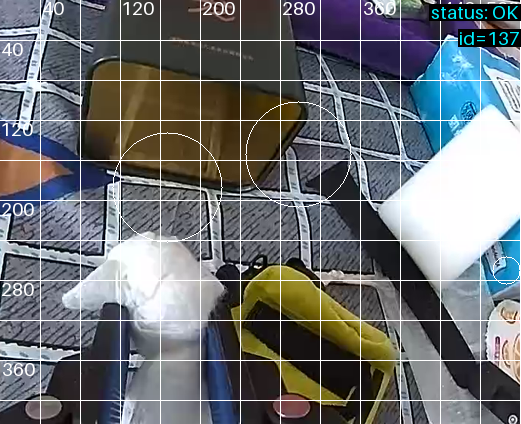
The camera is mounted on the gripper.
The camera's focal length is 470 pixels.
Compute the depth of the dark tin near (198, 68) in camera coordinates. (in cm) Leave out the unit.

14.9

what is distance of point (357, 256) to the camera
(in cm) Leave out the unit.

22.0

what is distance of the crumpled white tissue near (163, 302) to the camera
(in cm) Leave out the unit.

11.5

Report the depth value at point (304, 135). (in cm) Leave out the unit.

24.9

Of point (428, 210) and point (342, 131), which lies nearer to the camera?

point (428, 210)

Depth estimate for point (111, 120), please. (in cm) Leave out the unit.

16.3

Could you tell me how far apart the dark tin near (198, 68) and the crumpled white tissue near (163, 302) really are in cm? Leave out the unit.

7.9

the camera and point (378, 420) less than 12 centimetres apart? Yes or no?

no

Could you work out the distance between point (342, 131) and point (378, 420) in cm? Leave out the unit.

15.7

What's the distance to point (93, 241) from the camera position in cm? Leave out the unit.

16.7

